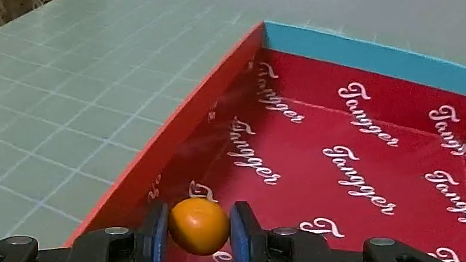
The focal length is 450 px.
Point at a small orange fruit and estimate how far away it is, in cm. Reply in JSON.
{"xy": [198, 224], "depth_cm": 13.6}
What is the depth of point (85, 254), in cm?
9.0
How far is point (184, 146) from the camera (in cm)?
21.1
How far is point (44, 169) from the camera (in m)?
0.247
